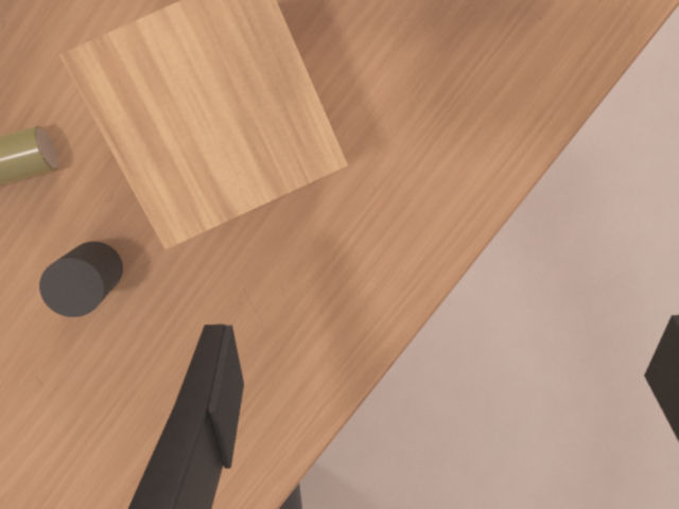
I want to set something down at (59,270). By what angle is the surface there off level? about 0°
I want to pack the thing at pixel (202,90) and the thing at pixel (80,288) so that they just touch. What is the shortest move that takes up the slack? about 27 mm
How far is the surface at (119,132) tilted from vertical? about 90°
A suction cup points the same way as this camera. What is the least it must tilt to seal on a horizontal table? about 15°
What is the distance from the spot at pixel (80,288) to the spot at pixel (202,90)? about 74 mm
